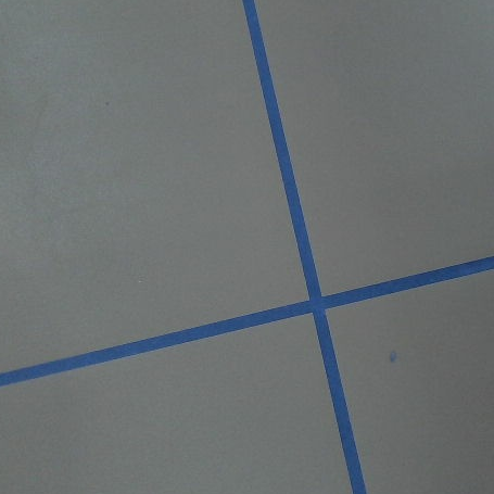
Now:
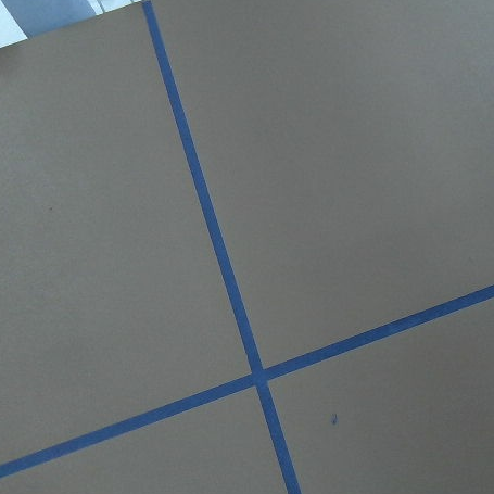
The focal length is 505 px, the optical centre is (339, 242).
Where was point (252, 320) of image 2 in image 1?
[314, 245]
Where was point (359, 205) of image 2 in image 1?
[442, 133]
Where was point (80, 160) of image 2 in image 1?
[141, 53]
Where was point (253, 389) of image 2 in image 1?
[310, 316]
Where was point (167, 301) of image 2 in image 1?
[226, 214]
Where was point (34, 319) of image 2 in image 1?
[84, 219]
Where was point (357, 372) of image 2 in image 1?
[422, 311]
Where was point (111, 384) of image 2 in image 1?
[161, 295]
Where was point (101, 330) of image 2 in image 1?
[154, 238]
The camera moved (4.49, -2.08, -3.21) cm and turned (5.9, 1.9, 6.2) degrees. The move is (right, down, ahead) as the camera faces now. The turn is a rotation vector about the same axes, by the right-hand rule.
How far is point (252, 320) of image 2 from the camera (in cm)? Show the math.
In image 1: (314, 245)
Lens distortion: small
Without the rotation = (314, 245) rotated by (-5.9, -1.9, -6.2) degrees = (300, 301)
Parallax in x = 300 - 252 = 48 px
Pixels from centre = 300 - 339 = -39 px
Depth = (focal length * move right - pixels from centre * move ahead) / parallax = (505 * 4.49 - (-39) * (-3.21)) / 48 = (2267.45 - 125.19) / 48 = 2142.26 / 48 = 44.6 cm
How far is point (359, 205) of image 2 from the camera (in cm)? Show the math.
In image 1: (442, 133)
Lens distortion: small
Without the rotation = (442, 133) rotated by (-5.9, -1.9, -6.2) degrees = (414, 178)
Parallax in x = 414 - 359 = 55 px
Pixels from centre = 414 - 339 = 75 px
Depth = (focal length * move right - pixels from centre * move ahead) / parallax = (505 * 4.49 - 75 * (-3.21)) / 55 = (2267.45 - (-240.75)) / 55 = 2508.2 / 55 = 45.6 cm
